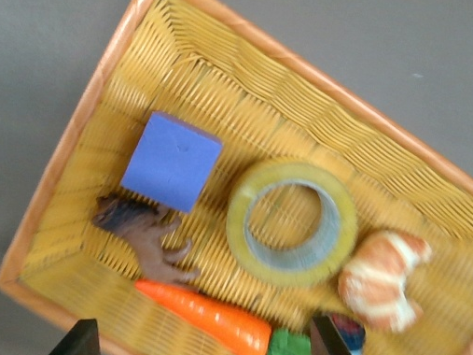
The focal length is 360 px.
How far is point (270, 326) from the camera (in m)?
0.354
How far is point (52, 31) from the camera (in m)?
0.319
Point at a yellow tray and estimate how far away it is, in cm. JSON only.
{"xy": [183, 56], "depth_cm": 31.4}
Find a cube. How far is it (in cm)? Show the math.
Position in the image: (174, 157)
Edges: (155, 199), (189, 125)
Size in the image = sqrt((189 - 155)^2 + (199 - 125)^2) = 81 px
True size ≈ 6.4 cm
Depth = focal length * true size / size in the image = 360 * 6.4 / 81 = 28.4 cm
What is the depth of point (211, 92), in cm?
32.5
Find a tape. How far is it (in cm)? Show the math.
Position in the image: (305, 264)
Edges: (227, 222), (355, 222)
Size in the image = 355 - 227 = 128 px
True size ≈ 11.0 cm
Depth = focal length * true size / size in the image = 360 * 11.0 / 128 = 30.9 cm
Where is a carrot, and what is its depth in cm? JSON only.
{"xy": [241, 332], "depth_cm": 34.2}
